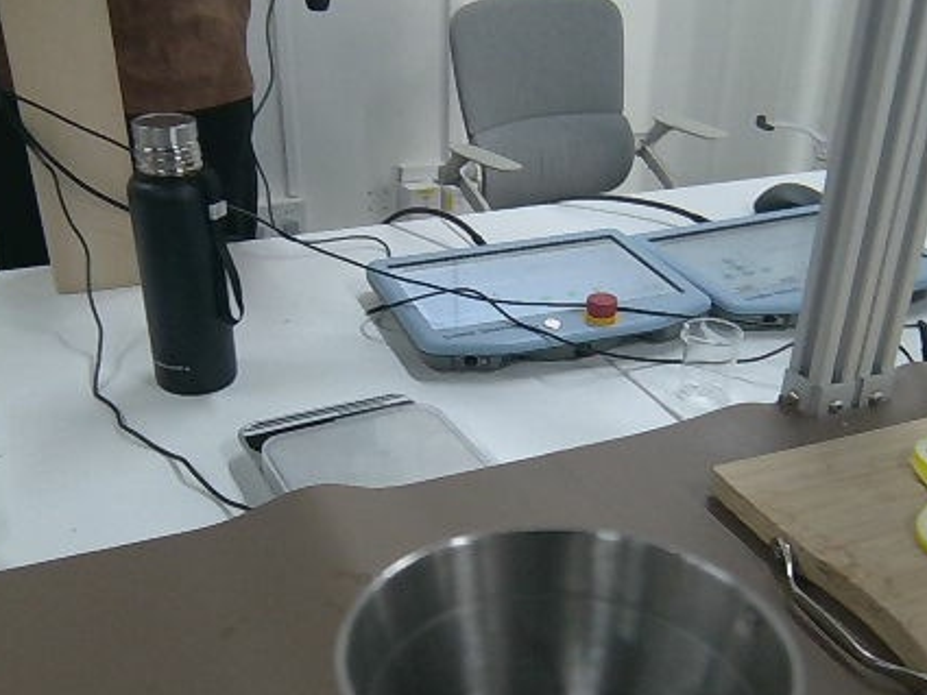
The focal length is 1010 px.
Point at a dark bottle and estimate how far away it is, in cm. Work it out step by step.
Pixel: (182, 258)
Opposite edges: (162, 114), (203, 392)
Apparent size = √((203 − 162)² + (392 − 114)²) = 281 px
Actual size ≈ 23.0 cm
Distance = focal length × actual size ÷ apparent size = 1010 × 23.0 ÷ 281 = 82.7 cm
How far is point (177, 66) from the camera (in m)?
1.310
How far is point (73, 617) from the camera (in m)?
0.469
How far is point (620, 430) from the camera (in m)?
0.828
